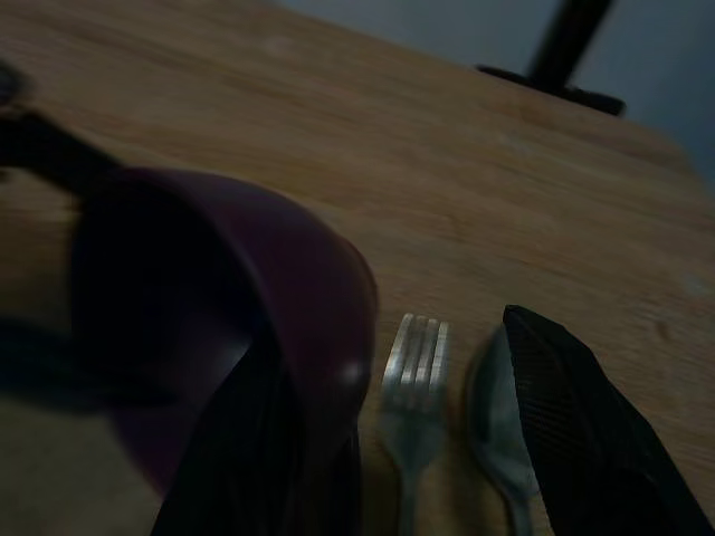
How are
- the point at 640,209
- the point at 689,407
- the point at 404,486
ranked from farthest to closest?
the point at 640,209, the point at 689,407, the point at 404,486

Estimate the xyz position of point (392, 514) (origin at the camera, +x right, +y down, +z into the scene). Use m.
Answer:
(0.012, 0.083, 0.148)

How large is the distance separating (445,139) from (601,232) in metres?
0.124

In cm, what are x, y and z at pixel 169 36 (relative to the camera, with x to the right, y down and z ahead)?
(-14.8, -17.8, 35.6)

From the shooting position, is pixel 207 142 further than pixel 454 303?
Yes

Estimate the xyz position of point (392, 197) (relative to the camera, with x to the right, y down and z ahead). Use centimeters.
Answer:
(2.1, -3.8, 26.9)

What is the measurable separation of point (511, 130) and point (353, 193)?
6.87 inches

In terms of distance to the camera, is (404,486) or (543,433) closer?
(543,433)

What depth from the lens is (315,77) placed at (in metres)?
0.361

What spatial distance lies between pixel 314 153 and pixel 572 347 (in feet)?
0.750

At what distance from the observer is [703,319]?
24.7cm

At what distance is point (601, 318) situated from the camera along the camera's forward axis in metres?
0.231

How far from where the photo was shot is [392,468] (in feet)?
0.517

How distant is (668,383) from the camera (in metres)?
0.210

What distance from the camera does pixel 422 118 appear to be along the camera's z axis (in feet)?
1.137

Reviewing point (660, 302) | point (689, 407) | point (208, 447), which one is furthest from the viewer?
point (660, 302)

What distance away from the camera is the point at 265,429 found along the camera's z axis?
0.065 m

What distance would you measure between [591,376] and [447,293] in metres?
0.144

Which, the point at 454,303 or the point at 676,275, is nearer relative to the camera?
the point at 454,303

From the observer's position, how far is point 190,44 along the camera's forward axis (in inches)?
13.98

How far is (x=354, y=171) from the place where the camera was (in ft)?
0.920

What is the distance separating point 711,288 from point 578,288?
0.312 ft

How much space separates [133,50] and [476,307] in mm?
305
